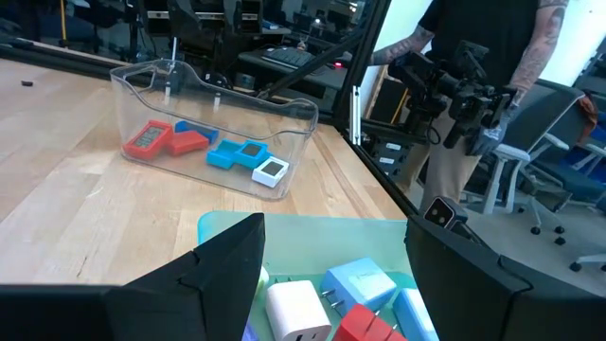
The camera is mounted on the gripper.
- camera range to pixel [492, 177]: 1572 mm
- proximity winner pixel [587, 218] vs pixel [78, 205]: pixel [78, 205]
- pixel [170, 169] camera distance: 401 mm
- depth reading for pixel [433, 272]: 86 mm
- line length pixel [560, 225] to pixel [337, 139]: 2818 mm
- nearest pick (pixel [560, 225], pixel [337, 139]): pixel [337, 139]
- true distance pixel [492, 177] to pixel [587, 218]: 2282 mm
